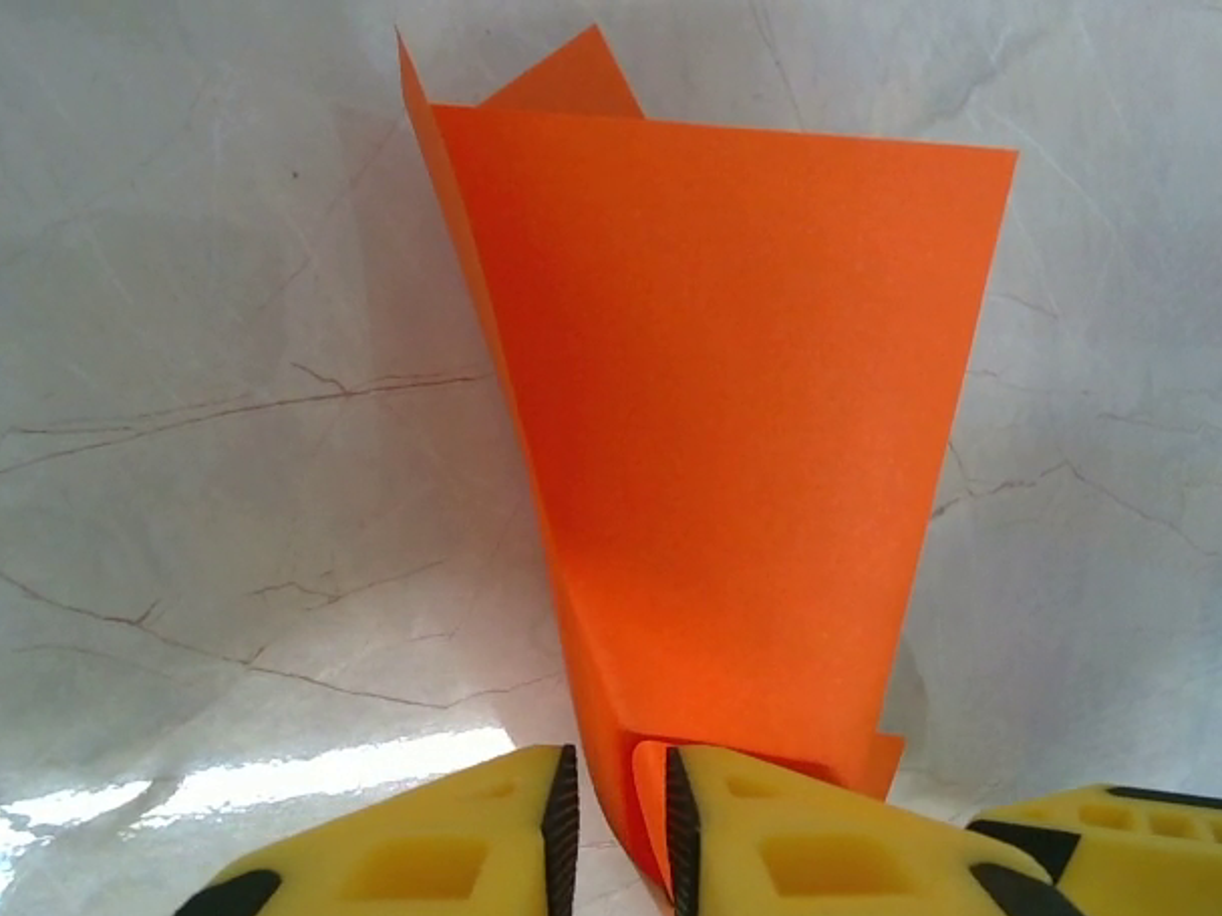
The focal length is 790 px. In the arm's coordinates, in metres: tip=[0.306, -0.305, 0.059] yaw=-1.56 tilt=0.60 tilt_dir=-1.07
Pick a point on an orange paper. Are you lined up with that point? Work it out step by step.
Orange paper: at (731, 313)
Spot straight below the gripper: (490, 667)
Error right in the picture ~ 0.024 m
Error up in the picture ~ 0.055 m
Picture right, in the arm's axes = (cos(yaw), sin(yaw)) = (cos(-1.56), sin(-1.56)) = (0.011, -1.000)
Picture up, in the arm's axes = (-sin(yaw), cos(yaw)) = (1.000, 0.011)
Move = error right * picture right + error up * picture up = 0.024 * (0.011, -1.000) + 0.055 * (1.000, 0.011) = (0.055, -0.023) m
Target = tip + move = (0.306, -0.305) + (0.055, -0.023) = (0.361, -0.328) m
Length of the move = sqrt(0.055**2 + (-0.023)**2) = 0.060 m
Lined up (within 0.02 m)? 0.060 >= 0.02, so no
